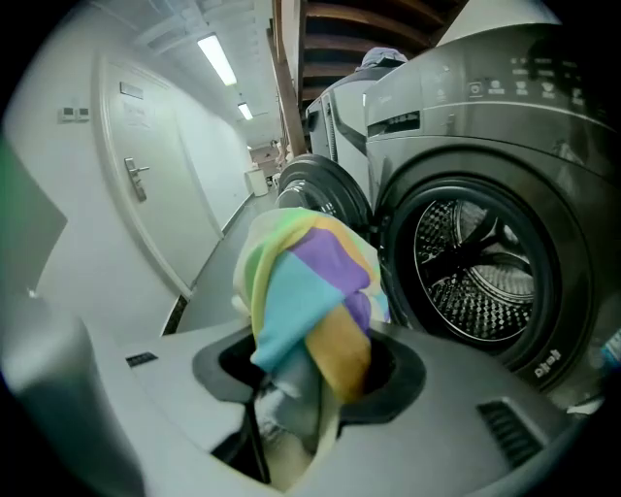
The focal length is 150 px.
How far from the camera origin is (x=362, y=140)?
1.703 ft

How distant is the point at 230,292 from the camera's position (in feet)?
3.189

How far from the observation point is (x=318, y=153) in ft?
2.724

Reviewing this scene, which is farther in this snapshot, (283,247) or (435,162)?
(435,162)

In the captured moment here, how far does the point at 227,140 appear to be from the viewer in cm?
257.6

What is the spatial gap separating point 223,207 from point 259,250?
2.484 meters

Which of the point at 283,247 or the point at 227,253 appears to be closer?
the point at 283,247

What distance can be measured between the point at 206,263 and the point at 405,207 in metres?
1.715

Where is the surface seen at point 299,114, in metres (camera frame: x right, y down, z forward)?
(-0.130, -1.402, 1.236)

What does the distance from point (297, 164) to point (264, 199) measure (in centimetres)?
326.3

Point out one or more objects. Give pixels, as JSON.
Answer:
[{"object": "shiny drum", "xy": [475, 261]}]

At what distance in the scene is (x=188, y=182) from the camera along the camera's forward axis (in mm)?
1249

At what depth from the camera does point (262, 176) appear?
3697 mm

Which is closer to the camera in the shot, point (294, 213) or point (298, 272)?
point (298, 272)

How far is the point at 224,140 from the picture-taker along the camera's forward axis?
2397 mm

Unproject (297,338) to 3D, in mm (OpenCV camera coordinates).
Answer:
(-7, 44, 64)

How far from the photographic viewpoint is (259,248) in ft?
0.266

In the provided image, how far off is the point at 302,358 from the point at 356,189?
0.384 metres
